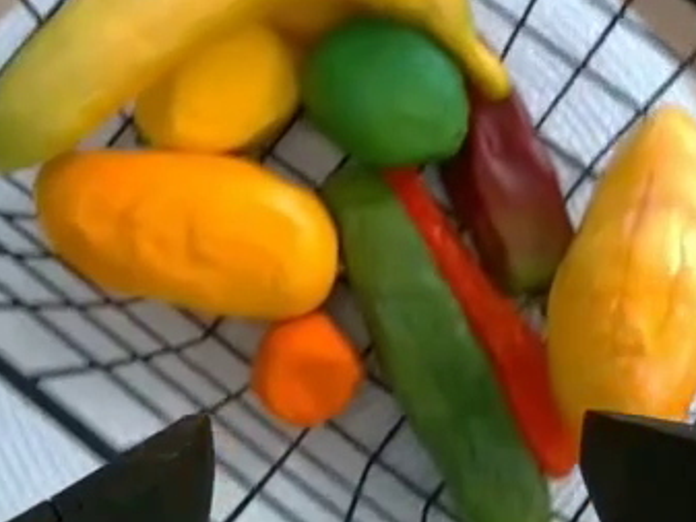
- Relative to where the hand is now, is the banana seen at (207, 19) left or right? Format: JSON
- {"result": "left"}
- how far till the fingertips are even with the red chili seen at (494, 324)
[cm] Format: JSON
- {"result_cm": 13.8}
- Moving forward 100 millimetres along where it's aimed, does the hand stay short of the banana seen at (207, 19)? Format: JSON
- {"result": true}
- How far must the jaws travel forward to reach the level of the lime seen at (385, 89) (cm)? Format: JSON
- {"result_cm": 15.1}
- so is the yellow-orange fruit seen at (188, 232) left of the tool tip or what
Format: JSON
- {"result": true}
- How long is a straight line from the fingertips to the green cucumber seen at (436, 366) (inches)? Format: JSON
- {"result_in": 5.3}
